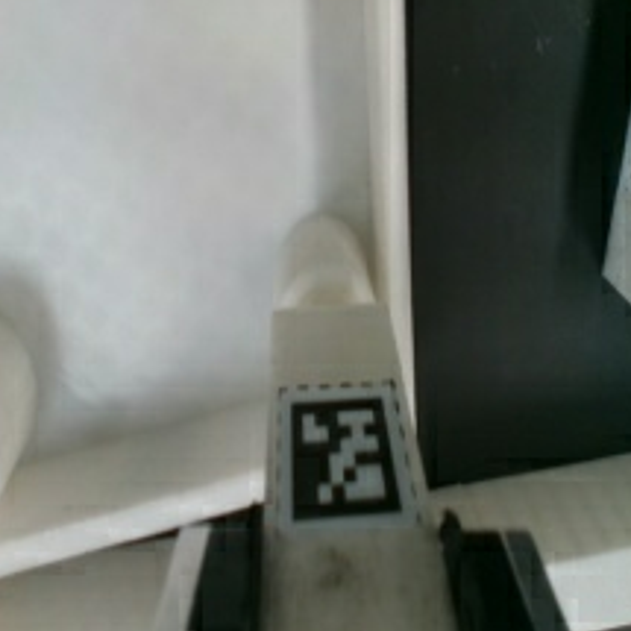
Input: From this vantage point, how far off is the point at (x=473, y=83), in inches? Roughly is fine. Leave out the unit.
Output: 6
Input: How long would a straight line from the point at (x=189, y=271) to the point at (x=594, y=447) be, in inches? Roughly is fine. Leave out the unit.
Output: 6
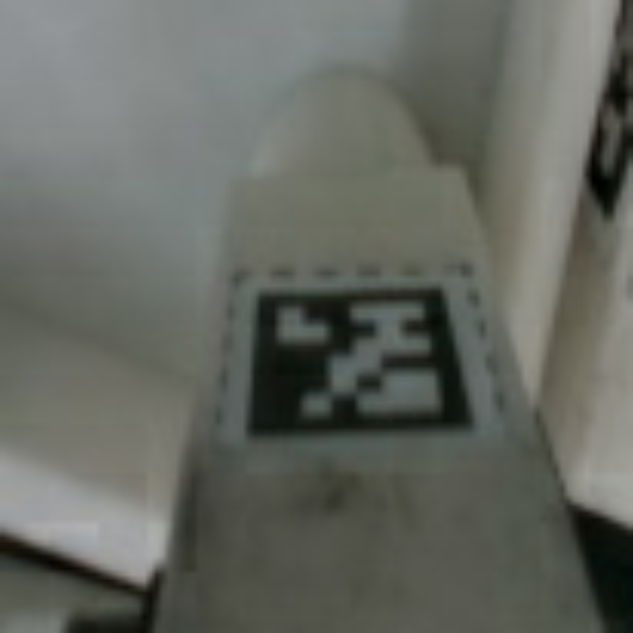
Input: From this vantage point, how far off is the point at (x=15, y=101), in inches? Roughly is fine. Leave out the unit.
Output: 6
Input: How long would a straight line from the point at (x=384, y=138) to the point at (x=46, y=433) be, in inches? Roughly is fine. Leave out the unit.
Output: 2
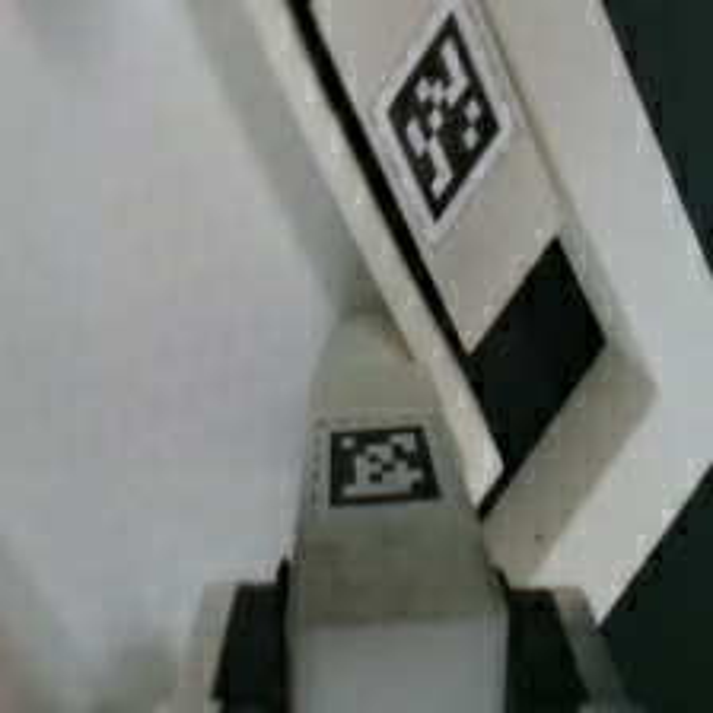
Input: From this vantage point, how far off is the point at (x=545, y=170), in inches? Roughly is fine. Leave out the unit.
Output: 5
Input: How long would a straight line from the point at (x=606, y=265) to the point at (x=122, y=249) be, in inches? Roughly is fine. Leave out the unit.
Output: 5
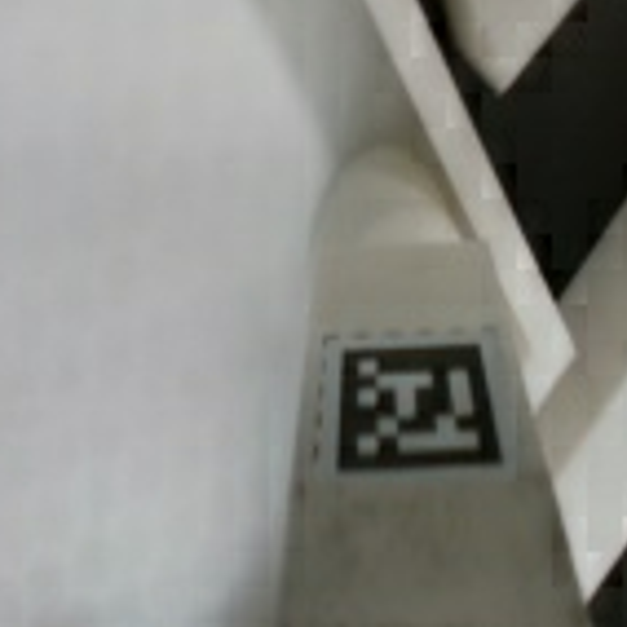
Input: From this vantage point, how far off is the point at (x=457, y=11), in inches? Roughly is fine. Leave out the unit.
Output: 5
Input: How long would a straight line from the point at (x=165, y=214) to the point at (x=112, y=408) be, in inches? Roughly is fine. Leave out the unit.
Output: 1
